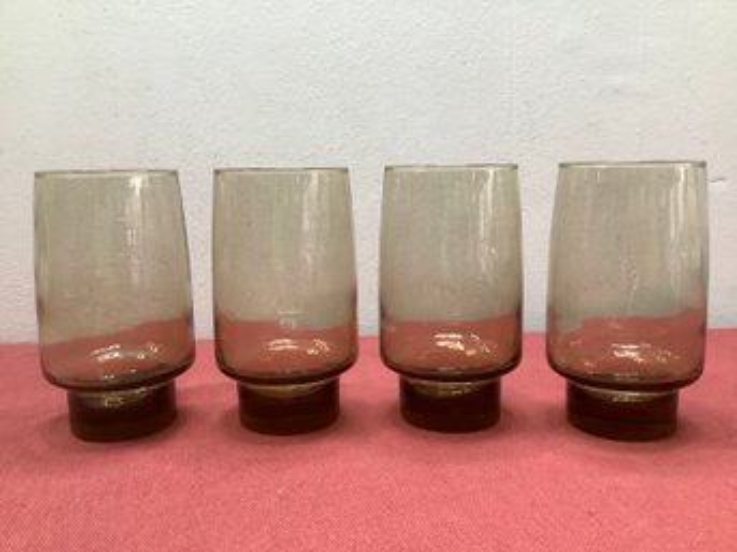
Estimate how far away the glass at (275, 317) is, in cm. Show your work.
Edge pixels: (285, 167), (284, 434)
Physical size ≈ 13.1 cm
Apparent size = √((285 − 284)² + (434 − 167)²) = 267 px
Focal length ≈ 660 px
Depth = focal length × physical size ÷ apparent size = 660 × 13.1 ÷ 267 = 32.4 cm
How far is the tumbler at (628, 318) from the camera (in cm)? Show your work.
Edge pixels: (628, 161), (628, 441)
Physical size ≈ 13.1 cm
Apparent size = 441 − 161 = 280 px
Depth = focal length × physical size ÷ apparent size = 660 × 13.1 ÷ 280 = 30.9 cm
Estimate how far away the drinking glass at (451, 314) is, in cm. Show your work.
Edge pixels: (451, 165), (451, 433)
Physical size ≈ 13.1 cm
Apparent size = 433 − 165 = 268 px
Depth = focal length × physical size ÷ apparent size = 660 × 13.1 ÷ 268 = 32.3 cm
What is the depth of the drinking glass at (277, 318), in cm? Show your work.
Edge pixels: (285, 168), (285, 435)
Physical size ≈ 13.0 cm
Apparent size = 435 − 168 = 267 px
Depth = focal length × physical size ÷ apparent size = 660 × 13.0 ÷ 267 = 32.1 cm
